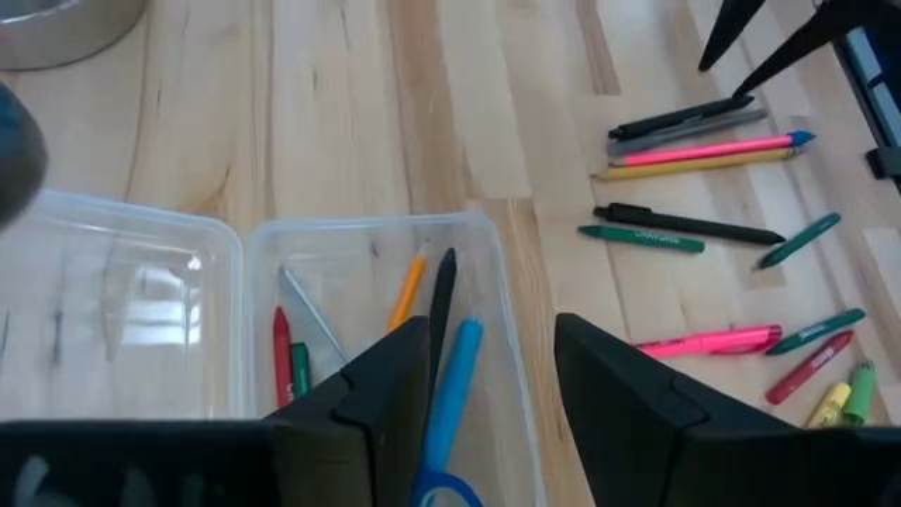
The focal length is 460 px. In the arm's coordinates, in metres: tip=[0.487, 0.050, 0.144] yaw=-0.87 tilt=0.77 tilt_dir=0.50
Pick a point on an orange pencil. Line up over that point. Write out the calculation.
Orange pencil: pixel (407, 289)
Spot straight below the gripper: (422, 398)
Offset right in the picture: about -0.011 m
Offset up in the picture: about 0.057 m
Picture right, in the arm's axes = (cos(yaw), sin(yaw)) = (cos(-0.87), sin(-0.87)) = (0.645, -0.764)
Picture up, in the arm's axes = (-sin(yaw), cos(yaw)) = (0.764, 0.645)
Move = offset right * picture right + offset up * picture up = -0.011 * (0.645, -0.764) + 0.057 * (0.764, 0.645) = (0.036, 0.045) m
New position = tip + move = (0.487, 0.050) + (0.036, 0.045) = (0.523, 0.095) m
Distance to move = sqrt(0.036^2 + 0.045^2) = 0.058 m
Already lined up (within 0.02 m)? 0.058 >= 0.02, so no
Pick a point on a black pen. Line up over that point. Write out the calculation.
Black pen: pixel (441, 303)
Spot straight below the gripper: (422, 398)
Offset right in the picture: about 0.008 m
Offset up in the picture: about 0.050 m
Picture right, in the arm's axes = (cos(yaw), sin(yaw)) = (cos(-0.87), sin(-0.87)) = (0.645, -0.764)
Picture up, in the arm's axes = (-sin(yaw), cos(yaw)) = (0.764, 0.645)
Move = offset right * picture right + offset up * picture up = 0.008 * (0.645, -0.764) + 0.050 * (0.764, 0.645) = (0.043, 0.026) m
New position = tip + move = (0.487, 0.050) + (0.043, 0.026) = (0.530, 0.076) m
Distance to move = sqrt(0.043^2 + 0.026^2) = 0.050 m
Already lined up (within 0.02 m)? 0.050 >= 0.02, so no
